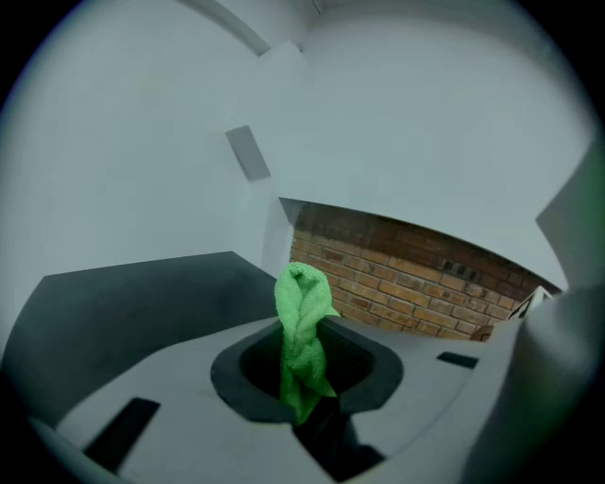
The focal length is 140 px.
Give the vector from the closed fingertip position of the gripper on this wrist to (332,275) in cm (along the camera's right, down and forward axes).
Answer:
(14.2, 10.5, 57.4)

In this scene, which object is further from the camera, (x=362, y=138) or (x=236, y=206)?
(x=236, y=206)

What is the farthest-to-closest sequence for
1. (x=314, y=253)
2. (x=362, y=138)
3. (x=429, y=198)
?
(x=314, y=253)
(x=362, y=138)
(x=429, y=198)

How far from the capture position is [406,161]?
0.359 meters

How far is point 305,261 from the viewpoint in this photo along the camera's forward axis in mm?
749

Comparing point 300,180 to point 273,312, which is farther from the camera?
point 300,180

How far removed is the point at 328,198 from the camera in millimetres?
502

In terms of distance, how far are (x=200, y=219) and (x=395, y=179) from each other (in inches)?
27.70

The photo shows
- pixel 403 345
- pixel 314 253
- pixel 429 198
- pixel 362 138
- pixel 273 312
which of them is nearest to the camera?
pixel 403 345

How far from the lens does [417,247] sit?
48.8 cm

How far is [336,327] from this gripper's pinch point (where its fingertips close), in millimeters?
32

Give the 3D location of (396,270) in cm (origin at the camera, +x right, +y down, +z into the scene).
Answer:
(40.3, 11.7, 53.7)

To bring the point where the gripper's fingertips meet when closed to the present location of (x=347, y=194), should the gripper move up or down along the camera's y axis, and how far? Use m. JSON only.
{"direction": "up", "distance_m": 0.224}

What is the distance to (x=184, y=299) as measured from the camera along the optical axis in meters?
0.150

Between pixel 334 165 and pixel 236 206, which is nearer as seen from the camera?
pixel 334 165

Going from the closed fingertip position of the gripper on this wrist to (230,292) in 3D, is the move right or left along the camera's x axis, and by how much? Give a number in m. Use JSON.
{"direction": "left", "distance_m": 0.115}

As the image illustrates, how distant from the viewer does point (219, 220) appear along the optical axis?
55.2cm

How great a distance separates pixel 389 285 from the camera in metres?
0.555

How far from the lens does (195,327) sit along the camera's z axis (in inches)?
4.68

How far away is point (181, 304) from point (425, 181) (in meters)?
0.631

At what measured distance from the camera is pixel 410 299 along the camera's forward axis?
51.0 centimetres

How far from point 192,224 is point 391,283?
2.761ft

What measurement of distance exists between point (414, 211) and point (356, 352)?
472mm

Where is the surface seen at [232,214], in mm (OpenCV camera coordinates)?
(-310, -131, 595)

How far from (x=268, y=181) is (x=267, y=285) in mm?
471

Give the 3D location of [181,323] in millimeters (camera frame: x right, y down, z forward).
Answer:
(-130, 87, 116)

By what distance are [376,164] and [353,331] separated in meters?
0.505
